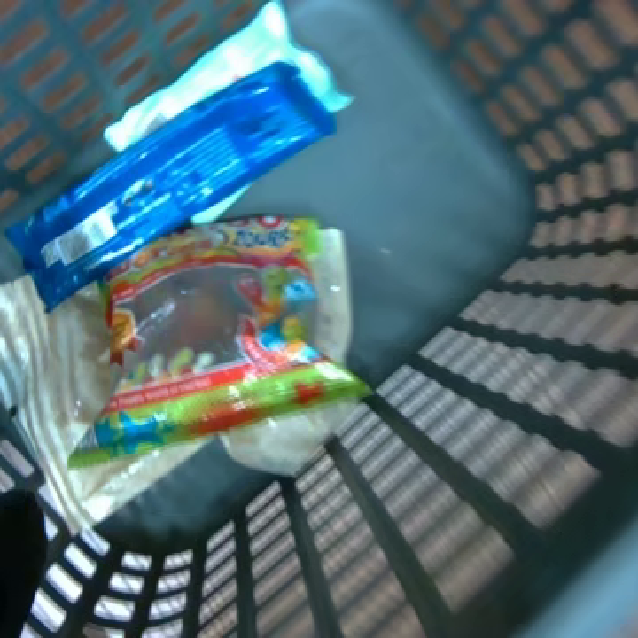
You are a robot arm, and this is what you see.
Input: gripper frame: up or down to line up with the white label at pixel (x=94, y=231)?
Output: down
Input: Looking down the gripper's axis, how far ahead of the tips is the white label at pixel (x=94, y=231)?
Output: approx. 25.2 centimeters
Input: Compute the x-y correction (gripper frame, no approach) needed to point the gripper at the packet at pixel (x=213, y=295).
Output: left 7.3 centimeters, down 6.3 centimeters
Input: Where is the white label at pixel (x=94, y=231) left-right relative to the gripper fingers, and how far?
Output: left 14.2 centimeters
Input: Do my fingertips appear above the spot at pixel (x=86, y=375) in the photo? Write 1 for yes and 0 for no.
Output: 0
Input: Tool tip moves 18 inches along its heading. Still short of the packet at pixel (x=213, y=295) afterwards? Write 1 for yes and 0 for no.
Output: 0
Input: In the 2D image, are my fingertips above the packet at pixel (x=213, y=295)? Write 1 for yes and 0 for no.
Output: 0
